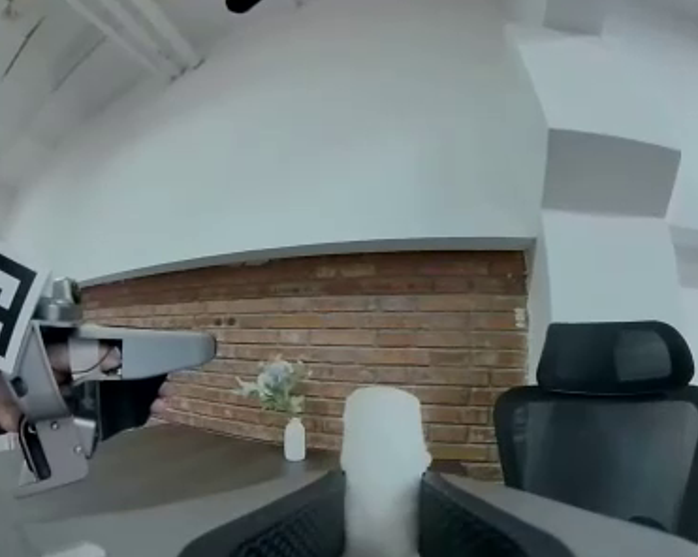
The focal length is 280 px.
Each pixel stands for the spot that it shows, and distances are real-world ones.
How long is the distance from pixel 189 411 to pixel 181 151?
45.84 inches

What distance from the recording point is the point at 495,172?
2.533 feet

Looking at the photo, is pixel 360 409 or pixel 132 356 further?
pixel 132 356

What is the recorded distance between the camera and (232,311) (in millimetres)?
1064

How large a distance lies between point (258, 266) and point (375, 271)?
0.452 metres

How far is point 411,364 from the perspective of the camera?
0.813m

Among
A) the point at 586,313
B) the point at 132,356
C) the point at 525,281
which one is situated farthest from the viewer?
the point at 525,281

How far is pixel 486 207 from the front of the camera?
29.51 inches

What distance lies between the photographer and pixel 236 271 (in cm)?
110.7

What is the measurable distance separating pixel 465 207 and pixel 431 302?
0.971 ft

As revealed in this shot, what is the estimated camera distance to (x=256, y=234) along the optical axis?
956 mm

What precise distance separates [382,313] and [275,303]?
0.391 m

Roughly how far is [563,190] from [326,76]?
1005mm

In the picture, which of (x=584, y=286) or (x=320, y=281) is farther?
(x=320, y=281)

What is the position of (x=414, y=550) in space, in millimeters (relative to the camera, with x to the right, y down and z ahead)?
(23, 103, 76)

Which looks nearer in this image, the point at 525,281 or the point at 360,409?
the point at 360,409

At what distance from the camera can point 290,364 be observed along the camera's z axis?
2.660ft

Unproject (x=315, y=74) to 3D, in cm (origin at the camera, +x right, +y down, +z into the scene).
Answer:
(-15.8, -87.1, 113.0)

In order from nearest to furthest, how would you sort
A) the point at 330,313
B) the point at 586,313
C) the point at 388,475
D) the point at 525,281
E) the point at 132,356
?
1. the point at 388,475
2. the point at 132,356
3. the point at 586,313
4. the point at 525,281
5. the point at 330,313

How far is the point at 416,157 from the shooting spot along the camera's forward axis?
2.821 feet

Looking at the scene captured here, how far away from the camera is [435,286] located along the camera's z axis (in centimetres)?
85.8

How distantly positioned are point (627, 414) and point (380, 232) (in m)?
0.757

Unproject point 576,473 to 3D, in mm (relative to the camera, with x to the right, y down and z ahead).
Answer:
(456, 376, 373)
